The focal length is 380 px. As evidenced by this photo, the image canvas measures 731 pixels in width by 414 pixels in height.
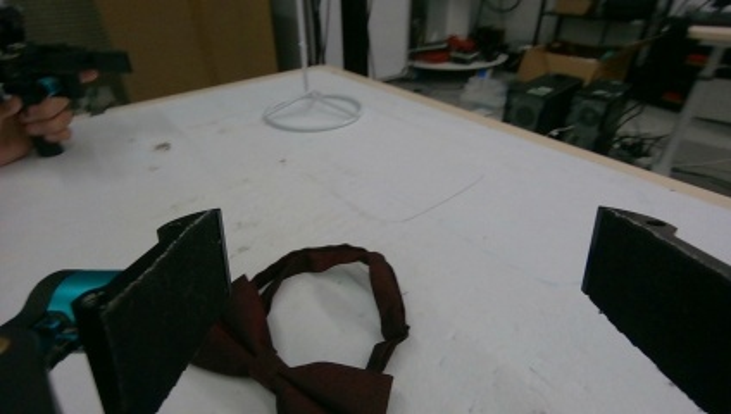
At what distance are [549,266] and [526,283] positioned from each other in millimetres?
27

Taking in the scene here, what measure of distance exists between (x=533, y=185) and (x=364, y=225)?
17.2 cm

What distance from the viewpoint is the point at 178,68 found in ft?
5.627

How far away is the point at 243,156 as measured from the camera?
42.1 centimetres

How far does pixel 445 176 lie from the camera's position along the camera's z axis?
1.225ft

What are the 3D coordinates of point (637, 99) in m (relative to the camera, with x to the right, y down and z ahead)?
(1.692, -0.667, 2.314)

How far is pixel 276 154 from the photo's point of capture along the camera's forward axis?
1.385ft

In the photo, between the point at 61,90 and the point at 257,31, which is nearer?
the point at 61,90

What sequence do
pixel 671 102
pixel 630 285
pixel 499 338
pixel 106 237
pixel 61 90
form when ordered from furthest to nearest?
pixel 671 102 > pixel 61 90 > pixel 106 237 > pixel 499 338 > pixel 630 285

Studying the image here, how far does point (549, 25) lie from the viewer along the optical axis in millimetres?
2846

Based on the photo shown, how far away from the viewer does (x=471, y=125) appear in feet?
1.588

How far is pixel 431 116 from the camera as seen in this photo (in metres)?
0.510

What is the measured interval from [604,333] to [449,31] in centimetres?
314.5

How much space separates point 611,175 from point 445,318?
0.261 meters

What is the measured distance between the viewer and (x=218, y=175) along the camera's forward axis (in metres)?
0.384

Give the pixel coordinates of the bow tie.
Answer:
[319, 344]

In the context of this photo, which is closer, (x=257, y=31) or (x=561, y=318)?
(x=561, y=318)

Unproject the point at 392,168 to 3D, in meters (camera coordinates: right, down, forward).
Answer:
(0.028, -0.040, 0.392)
